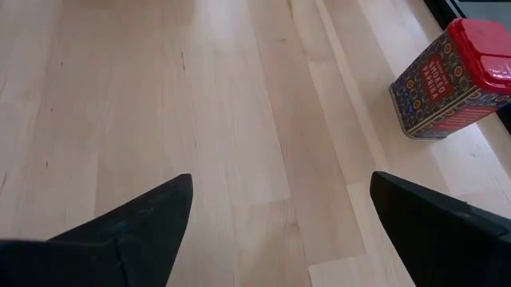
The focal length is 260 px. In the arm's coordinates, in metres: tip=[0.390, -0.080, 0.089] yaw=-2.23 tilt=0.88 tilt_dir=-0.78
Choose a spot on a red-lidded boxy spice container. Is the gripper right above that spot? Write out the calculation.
Red-lidded boxy spice container: at (451, 88)
Where the gripper would land: (253, 231)
Offset right in the picture ≈ 0.143 m
Offset up in the picture ≈ 0.096 m
Picture right, in the arm's axes = (cos(yaw), sin(yaw)) = (cos(-2.23), sin(-2.23)) = (-0.612, -0.790)
Picture up, in the arm's axes = (-sin(yaw), cos(yaw)) = (0.790, -0.612)
Move = offset right × picture right + offset up × picture up = 0.143 × (-0.612, -0.790) + 0.096 × (0.790, -0.612) = (-0.012, -0.172) m
New position = tip + move = (0.390, -0.080) + (-0.012, -0.172) = (0.378, -0.252) m
Length of the move = √((-0.012)² + (-0.172)²) = 0.172 m
Lined up (within 0.02 m)? 0.172 ≥ 0.02, so no
